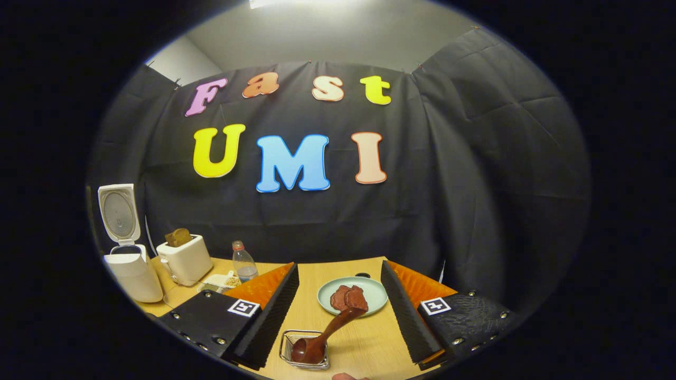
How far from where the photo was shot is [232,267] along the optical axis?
0.54m

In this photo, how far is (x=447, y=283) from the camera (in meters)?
0.58

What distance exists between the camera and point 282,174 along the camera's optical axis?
0.75m

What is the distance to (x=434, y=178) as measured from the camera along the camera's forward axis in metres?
0.79

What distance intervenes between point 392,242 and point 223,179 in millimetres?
928

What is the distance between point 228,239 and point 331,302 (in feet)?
2.05

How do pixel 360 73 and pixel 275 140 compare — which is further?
pixel 360 73

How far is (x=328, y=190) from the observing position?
783mm

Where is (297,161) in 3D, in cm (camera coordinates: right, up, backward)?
(-19.4, 17.0, -76.2)

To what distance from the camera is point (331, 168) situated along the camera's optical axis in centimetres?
78.9

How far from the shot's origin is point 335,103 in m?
0.81

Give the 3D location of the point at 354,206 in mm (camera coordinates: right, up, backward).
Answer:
(71, -71, -800)

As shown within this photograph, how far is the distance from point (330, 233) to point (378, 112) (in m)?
0.79

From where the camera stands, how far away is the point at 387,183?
833 mm

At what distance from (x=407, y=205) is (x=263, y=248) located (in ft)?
2.49

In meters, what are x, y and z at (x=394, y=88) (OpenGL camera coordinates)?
(0.366, 0.792, -0.882)

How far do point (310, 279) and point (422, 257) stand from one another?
560 millimetres

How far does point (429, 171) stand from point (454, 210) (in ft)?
0.94

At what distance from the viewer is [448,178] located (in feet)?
2.31
